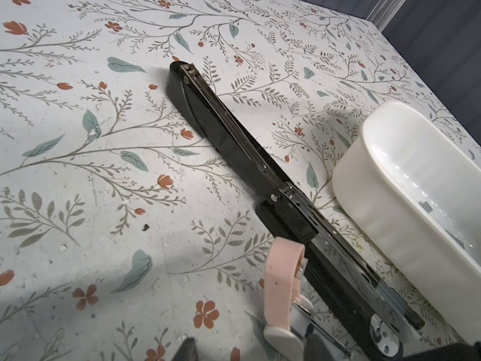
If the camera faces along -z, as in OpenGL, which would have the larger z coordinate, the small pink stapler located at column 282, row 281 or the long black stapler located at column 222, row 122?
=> the small pink stapler
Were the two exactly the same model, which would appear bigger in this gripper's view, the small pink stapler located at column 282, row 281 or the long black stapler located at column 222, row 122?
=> the small pink stapler
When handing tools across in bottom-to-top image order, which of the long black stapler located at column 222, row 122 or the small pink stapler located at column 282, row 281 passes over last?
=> the long black stapler
